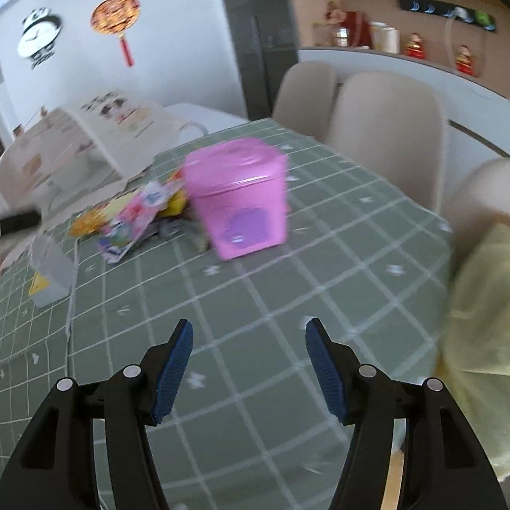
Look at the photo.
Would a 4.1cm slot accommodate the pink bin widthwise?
Nope.
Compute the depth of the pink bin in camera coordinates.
17cm.
